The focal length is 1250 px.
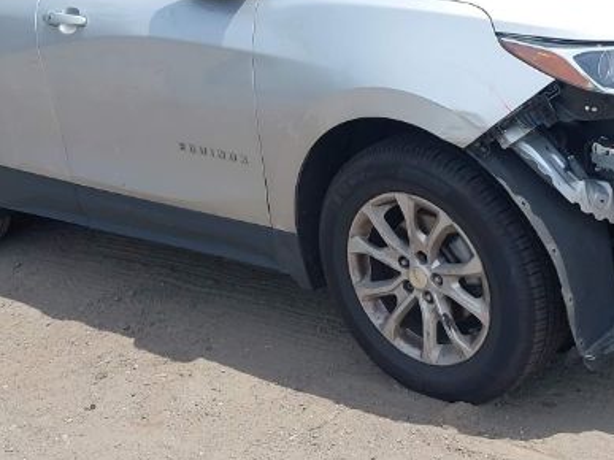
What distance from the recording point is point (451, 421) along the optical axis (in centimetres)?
398

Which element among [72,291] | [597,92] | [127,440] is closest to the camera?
[597,92]

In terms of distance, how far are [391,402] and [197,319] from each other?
1.18 meters

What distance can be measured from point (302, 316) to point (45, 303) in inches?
49.0

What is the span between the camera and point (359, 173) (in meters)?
3.97

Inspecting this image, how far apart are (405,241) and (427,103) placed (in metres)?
0.51

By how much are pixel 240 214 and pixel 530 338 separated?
1.24 metres

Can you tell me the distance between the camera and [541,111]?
3.60m

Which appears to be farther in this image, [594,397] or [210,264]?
[210,264]

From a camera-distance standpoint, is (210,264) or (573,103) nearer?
(573,103)

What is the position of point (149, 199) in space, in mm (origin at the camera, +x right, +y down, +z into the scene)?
(-598, -120, 4827)

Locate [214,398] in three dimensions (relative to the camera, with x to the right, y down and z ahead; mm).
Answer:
(-316, 582, 4424)

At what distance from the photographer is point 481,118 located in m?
3.57

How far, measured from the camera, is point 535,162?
355 cm

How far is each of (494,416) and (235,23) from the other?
156 cm

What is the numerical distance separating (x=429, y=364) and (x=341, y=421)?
0.34 m

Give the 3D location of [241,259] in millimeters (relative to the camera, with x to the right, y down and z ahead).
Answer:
(-236, 105, 4605)

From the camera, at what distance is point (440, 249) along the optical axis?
3.90 m

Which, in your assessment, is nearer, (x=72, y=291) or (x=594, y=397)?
(x=594, y=397)

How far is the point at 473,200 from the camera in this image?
12.0 feet

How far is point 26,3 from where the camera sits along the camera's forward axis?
5148mm

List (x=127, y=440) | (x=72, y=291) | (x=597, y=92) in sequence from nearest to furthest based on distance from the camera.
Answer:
(x=597, y=92), (x=127, y=440), (x=72, y=291)

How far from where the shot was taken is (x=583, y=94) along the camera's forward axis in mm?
3476
